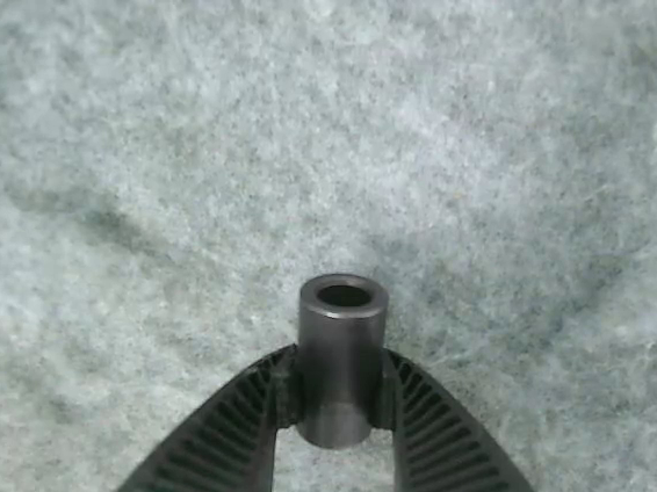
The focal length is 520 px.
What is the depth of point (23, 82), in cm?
12.9
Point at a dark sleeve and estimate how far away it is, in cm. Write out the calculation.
Location: (343, 354)
Edge pixels: (337, 448), (344, 273)
Apparent size = √((344 - 337)² + (448 - 273)²) = 175 px
True size ≈ 4.1 cm
Depth = focal length × true size / apparent size = 520 × 4.1 / 175 = 12.2 cm
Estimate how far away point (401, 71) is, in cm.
13.9
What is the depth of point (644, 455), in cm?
15.1
